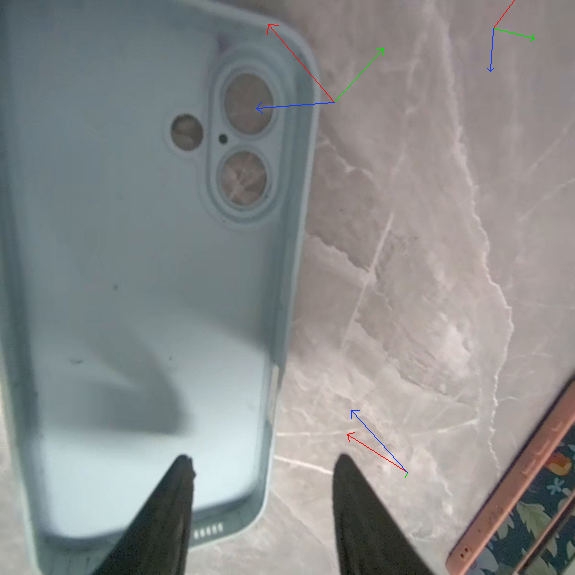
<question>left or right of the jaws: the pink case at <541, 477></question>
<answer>My answer: right.</answer>
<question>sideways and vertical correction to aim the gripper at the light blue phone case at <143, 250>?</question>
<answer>Jog 1.3 in to the left and 2.3 in up.</answer>
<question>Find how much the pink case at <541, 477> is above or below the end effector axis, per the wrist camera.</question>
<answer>Just 3.9 in down.</answer>
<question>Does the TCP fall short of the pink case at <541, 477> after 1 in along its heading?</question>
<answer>yes</answer>
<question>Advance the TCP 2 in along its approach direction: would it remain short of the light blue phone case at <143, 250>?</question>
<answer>no</answer>
